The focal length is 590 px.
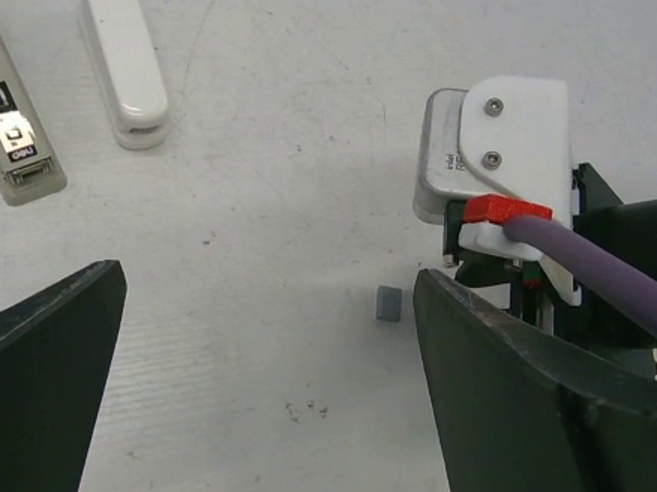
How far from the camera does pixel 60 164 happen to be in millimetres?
307

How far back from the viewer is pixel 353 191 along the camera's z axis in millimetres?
360

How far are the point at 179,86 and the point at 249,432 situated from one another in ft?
0.666

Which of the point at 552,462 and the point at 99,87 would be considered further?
the point at 99,87

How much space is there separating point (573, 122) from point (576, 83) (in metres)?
0.040

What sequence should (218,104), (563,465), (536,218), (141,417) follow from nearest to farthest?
1. (563,465)
2. (536,218)
3. (141,417)
4. (218,104)

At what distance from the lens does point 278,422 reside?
298mm

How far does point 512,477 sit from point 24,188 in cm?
27.3

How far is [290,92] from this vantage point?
372 mm

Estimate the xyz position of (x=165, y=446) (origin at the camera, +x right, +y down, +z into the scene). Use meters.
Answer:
(-0.077, 0.094, 0.277)

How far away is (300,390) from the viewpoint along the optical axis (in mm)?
307

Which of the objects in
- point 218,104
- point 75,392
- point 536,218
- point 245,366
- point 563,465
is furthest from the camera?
point 218,104

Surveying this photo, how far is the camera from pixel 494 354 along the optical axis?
9.5cm

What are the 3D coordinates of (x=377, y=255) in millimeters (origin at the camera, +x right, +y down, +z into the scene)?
(28, 5, 349)

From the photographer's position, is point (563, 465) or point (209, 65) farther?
point (209, 65)

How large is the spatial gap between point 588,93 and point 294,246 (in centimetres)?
27.8

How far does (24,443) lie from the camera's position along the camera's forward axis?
3.77 inches

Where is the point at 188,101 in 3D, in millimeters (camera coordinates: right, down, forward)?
(-84, -87, 346)

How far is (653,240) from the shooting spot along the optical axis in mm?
212

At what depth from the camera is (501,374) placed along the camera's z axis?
9.2 centimetres

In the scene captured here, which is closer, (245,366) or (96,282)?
(96,282)

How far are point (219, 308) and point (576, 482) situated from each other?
0.832ft

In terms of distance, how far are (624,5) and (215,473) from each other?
50.4 cm
